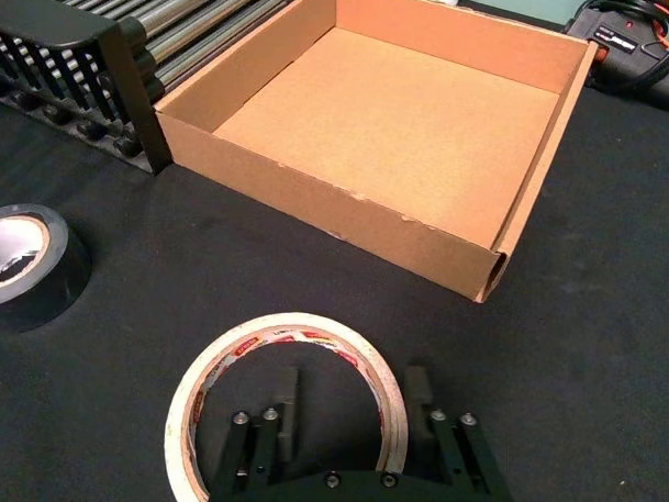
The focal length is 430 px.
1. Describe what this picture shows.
A black gripper is over a dark surface with a pale ring of tape at its fingers, a dark roll of tape to the left, and an open cardboard box beside a black rack with metal rollers.
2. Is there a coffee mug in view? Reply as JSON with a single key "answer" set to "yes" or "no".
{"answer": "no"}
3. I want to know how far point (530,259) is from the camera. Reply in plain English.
About 22.2 cm from the camera.
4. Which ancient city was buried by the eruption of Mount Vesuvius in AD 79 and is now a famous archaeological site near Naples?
The city was Pompeii.
